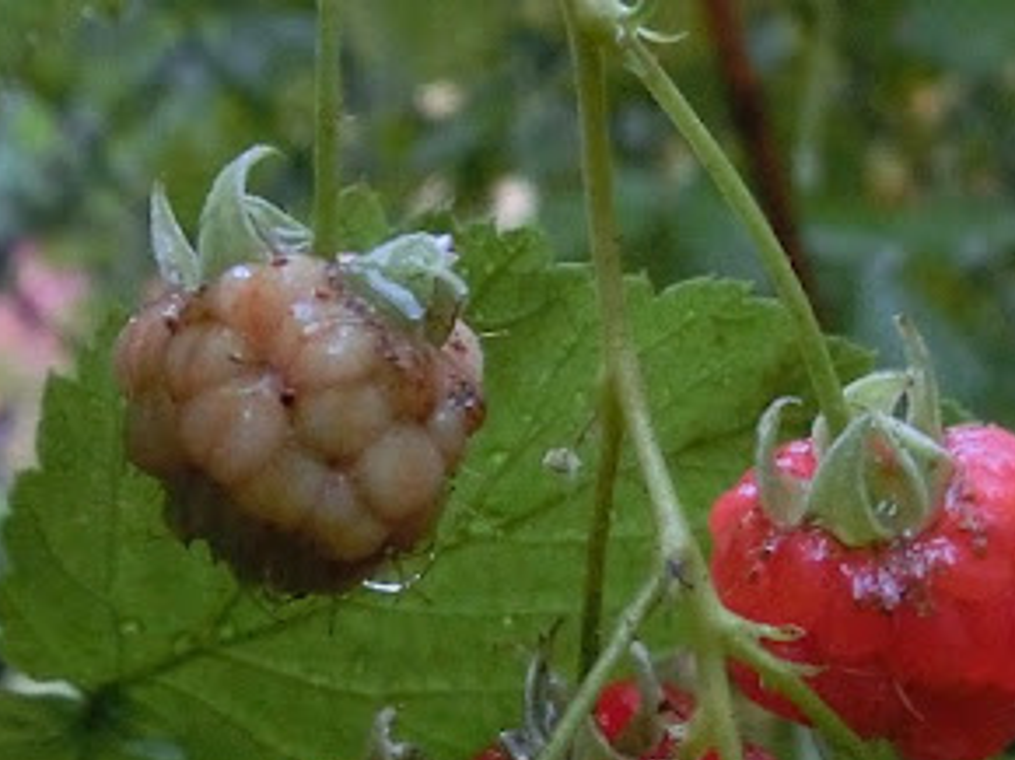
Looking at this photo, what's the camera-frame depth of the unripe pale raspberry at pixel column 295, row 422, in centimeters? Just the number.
14.2

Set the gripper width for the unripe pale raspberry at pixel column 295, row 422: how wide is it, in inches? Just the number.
0.6

